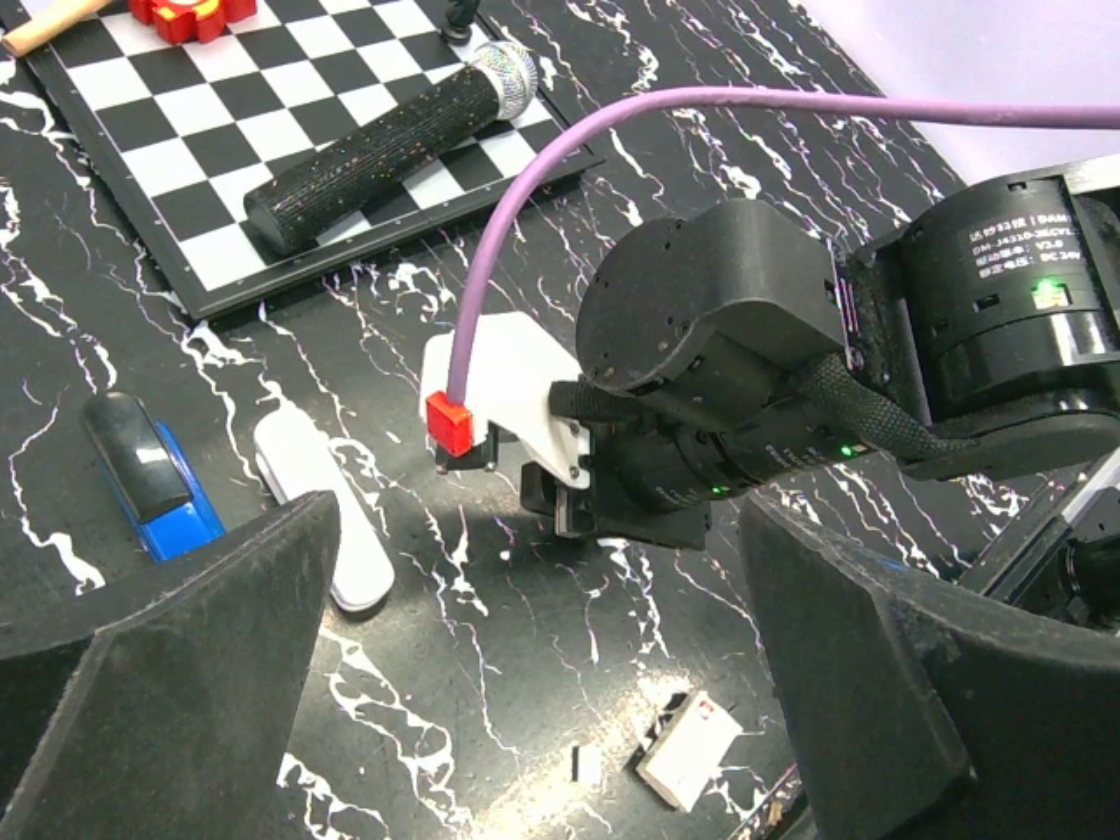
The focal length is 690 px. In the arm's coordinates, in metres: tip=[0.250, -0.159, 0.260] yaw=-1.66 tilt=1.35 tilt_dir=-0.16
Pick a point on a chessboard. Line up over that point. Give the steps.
Chessboard: pixel (184, 126)
Where the gripper would land: (401, 657)
Offset right in the image ≈ -0.169 m
Offset up in the image ≈ 0.304 m
Image right, in the arm's axes = (cos(yaw), sin(yaw)) = (cos(-1.66), sin(-1.66)) = (-0.089, -0.996)
Image up, in the arm's axes = (-sin(yaw), cos(yaw)) = (0.996, -0.089)
Move = offset right * image right + offset up * image up = -0.169 * (-0.089, -0.996) + 0.304 * (0.996, -0.089) = (0.318, 0.141) m
Goal = tip + move = (0.250, -0.159) + (0.318, 0.141) = (0.568, -0.018) m
Distance to move = sqrt(0.318^2 + 0.141^2) = 0.348 m
Already lined up (within 0.02 m)? 0.348 >= 0.02, so no
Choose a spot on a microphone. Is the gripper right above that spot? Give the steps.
Microphone: pixel (356, 170)
Where the gripper would land: (401, 657)
Offset right in the image ≈ -0.061 m
Offset up in the image ≈ 0.270 m
Image right, in the arm's axes = (cos(yaw), sin(yaw)) = (cos(-1.66), sin(-1.66)) = (-0.089, -0.996)
Image up, in the arm's axes = (-sin(yaw), cos(yaw)) = (0.996, -0.089)
Move = offset right * image right + offset up * image up = -0.061 * (-0.089, -0.996) + 0.270 * (0.996, -0.089) = (0.274, 0.037) m
Goal = tip + move = (0.250, -0.159) + (0.274, 0.037) = (0.524, -0.122) m
Distance to move = sqrt(0.274^2 + 0.037^2) = 0.276 m
Lined up (within 0.02 m)? 0.276 >= 0.02, so no
